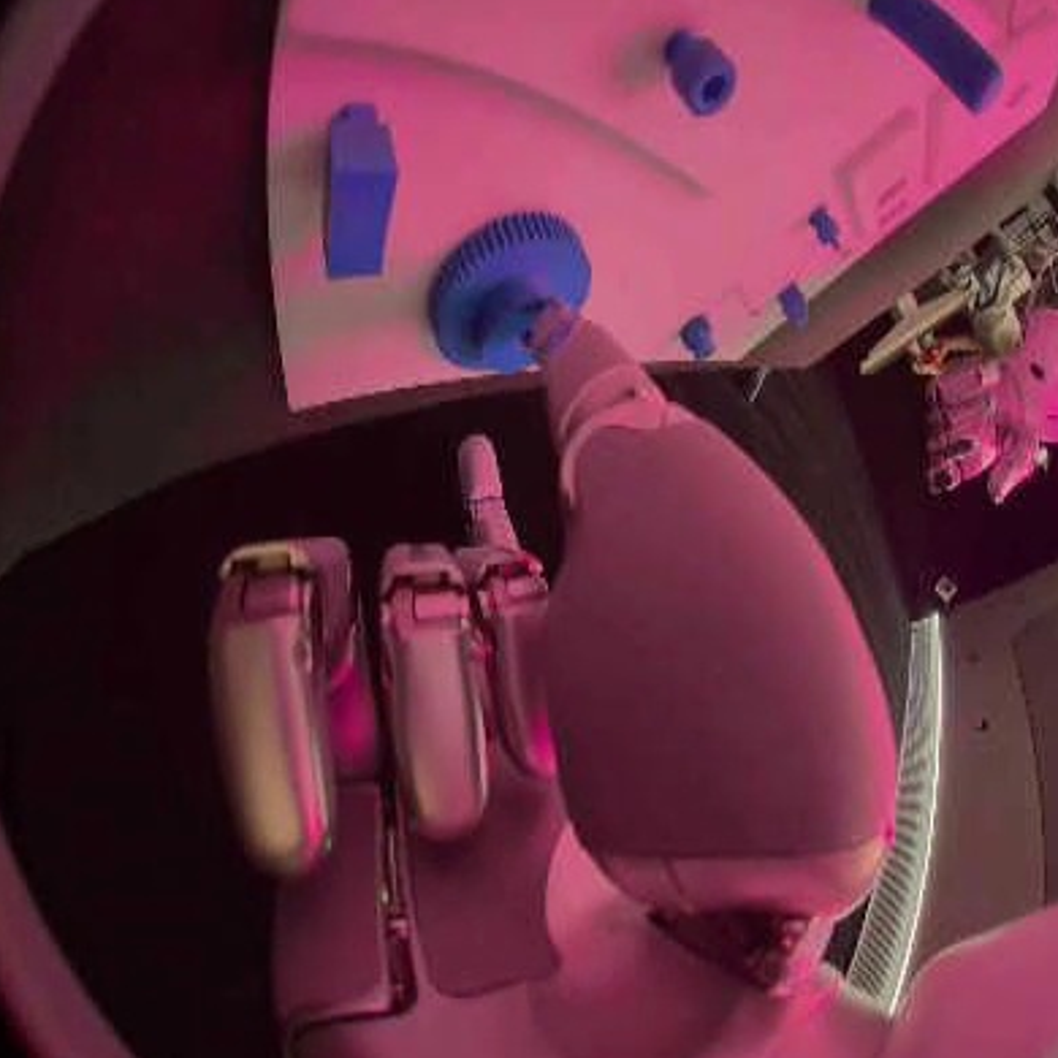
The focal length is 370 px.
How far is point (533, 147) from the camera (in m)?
0.079
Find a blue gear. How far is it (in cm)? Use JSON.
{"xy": [508, 288], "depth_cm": 10.6}
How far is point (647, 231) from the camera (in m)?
0.131
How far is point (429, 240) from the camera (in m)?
0.090
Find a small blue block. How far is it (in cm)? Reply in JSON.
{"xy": [359, 185], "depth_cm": 4.6}
